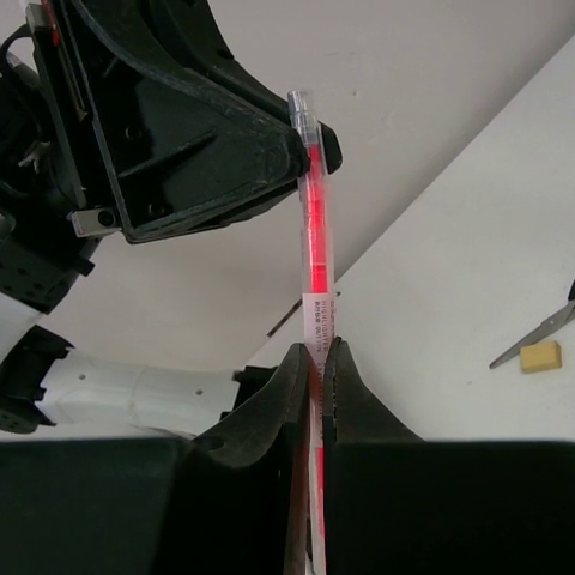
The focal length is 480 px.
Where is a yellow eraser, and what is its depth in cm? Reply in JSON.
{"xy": [542, 356], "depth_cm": 41.2}
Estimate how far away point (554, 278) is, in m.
0.460
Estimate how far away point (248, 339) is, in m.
0.794
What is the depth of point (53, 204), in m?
0.267
